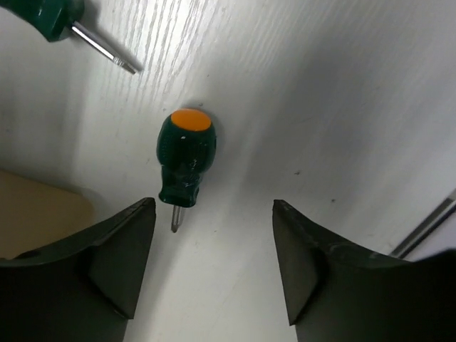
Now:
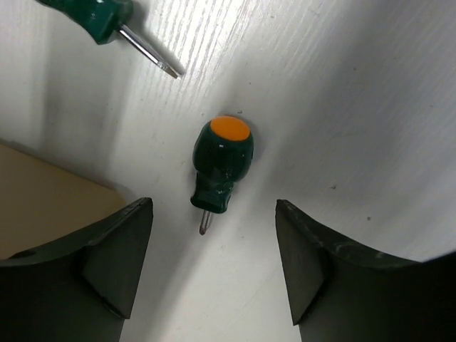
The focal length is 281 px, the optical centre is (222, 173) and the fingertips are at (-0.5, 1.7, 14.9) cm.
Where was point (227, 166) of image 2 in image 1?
[191, 157]
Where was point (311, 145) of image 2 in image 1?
[272, 132]
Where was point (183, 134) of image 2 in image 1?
[146, 130]
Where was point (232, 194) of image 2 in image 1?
[200, 186]
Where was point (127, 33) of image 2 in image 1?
[79, 29]
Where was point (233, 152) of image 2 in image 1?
[195, 142]
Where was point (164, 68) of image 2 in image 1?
[120, 64]
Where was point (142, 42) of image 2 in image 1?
[97, 39]
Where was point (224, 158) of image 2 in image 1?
[187, 149]
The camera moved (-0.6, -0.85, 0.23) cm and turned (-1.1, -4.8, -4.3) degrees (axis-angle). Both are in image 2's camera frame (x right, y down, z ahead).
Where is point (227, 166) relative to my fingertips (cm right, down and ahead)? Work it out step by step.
In image 1: (191, 157)
Lens distortion: small
With the camera's turn undone = (191, 157) rotated by (1.1, 4.8, 4.3) degrees = (216, 150)
Shift in y = 150 − 166 = -16 px
Pixels from centre = 150 − 173 = -23 px
Depth = (focal length × move down − pixels from centre × move ahead) ÷ shift = (281 × (-0.85) − (-23) × 0.23) ÷ (-16) = (-238.85 − (-5.29)) ÷ (-16) = -233.56 ÷ (-16) = 14.6 cm
Right of the camera = (x − centre x) × depth ÷ focal length = (227 − 222) × 14.6 ÷ 281 = 0.3 cm
Down from the camera = (y − centre y) × depth ÷ focal length = (166 − 173) × 14.6 ÷ 281 = -0.4 cm
Offset = (right, down, depth) − fingertips = (0.3, -0.4, 14.6) − (-0.5, 1.7, 14.9) = (0.8, -2.1, -0.3) cm
Would closing now pinch that exact spot? maybe
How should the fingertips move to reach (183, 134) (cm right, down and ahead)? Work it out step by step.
In image 1: (146, 130)
Lens distortion: small
With the camera's turn undone = (146, 130) rotated by (1.1, 4.8, 4.3) degrees = (174, 121)
Shift in y = 121 − 134 = -13 px
Pixels from centre = 121 − 173 = -52 px
Depth = (focal length × move down − pixels from centre × move ahead) ÷ shift = (281 × (-0.85) − (-52) × 0.23) ÷ (-13) = (-238.85 − (-11.96)) ÷ (-13) = -226.89 ÷ (-13) = 17.5 cm
Right of the camera = (x − centre x) × depth ÷ focal length = (183 − 222) × 17.5 ÷ 281 = -2.4 cm
Down from the camera = (y − centre y) × depth ÷ focal length = (134 − 173) × 17.5 ÷ 281 = -2.4 cm
Offset = (right, down, depth) − fingertips = (-2.4, -2.4, 17.5) − (-0.5, 1.7, 14.9) = (-1.9, -4.1, 2.6) cm
Would closing now pinch that exact spot? no
